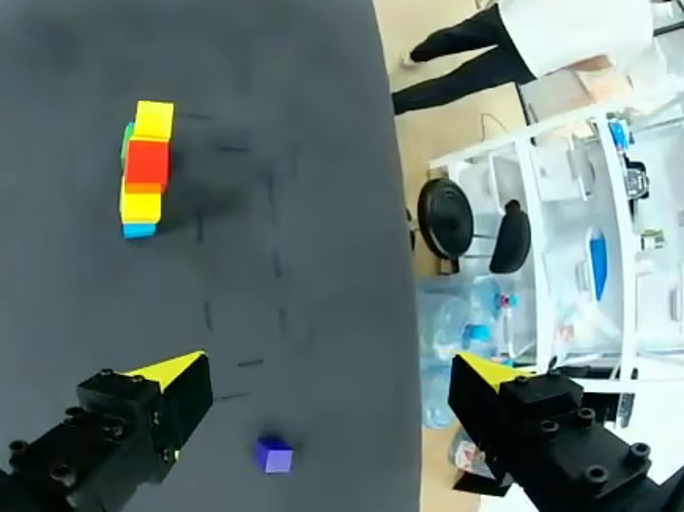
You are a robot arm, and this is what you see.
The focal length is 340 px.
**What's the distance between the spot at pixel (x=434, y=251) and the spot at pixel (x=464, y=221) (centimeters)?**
I'd say 20.6 centimeters.

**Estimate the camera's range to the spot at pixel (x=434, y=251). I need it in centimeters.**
116.8 centimeters or so.

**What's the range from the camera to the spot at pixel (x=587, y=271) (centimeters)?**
Around 105.2 centimeters.

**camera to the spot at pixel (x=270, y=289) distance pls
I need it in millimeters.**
Looks like 356 millimeters.

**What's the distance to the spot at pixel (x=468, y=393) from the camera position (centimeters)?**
It's 9.5 centimeters away.

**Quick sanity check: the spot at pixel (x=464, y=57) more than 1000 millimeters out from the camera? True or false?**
True.

